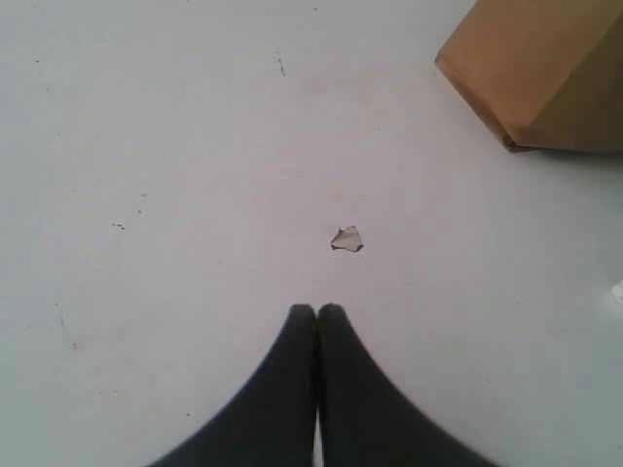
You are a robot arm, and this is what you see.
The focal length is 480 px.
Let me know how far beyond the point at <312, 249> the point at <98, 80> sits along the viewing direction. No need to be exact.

11 cm.

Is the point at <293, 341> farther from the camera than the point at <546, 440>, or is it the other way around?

The point at <546, 440>.

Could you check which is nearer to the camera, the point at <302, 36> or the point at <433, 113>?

The point at <433, 113>.

